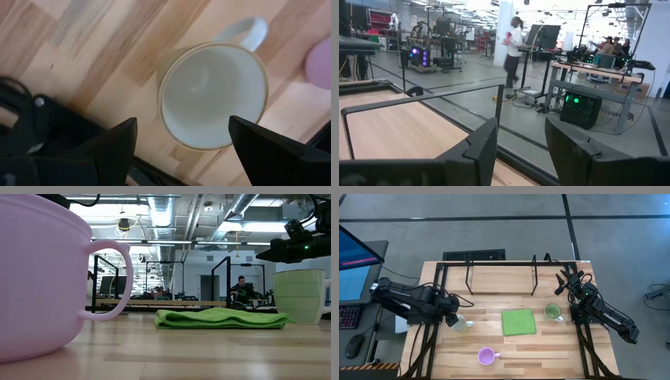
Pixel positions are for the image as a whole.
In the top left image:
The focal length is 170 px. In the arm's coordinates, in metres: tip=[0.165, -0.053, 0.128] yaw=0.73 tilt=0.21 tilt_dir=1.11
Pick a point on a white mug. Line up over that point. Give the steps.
White mug: at (214, 95)
Going straight down, the gripper lands at: (155, 81)
Error right in the image ≈ 0.091 m
Error up in the image ≈ -0.023 m
Image right, in the arm's axes = (cos(yaw), sin(yaw)) = (cos(0.73), sin(0.73)) = (0.745, 0.667)
Image up, in the arm's axes = (-sin(yaw), cos(yaw)) = (-0.667, 0.745)
Move = error right * image right + error up * image up = 0.091 * (0.745, 0.667) + (-0.023) * (-0.667, 0.745) = (0.083, 0.044) m
Goal = tip + move = (0.165, -0.053) + (0.083, 0.044) = (0.248, -0.009) m
Length of the move = sqrt(0.083^2 + 0.044^2) = 0.094 m
Lined up already (within 0.02 m)? 0.094 >= 0.02, so no
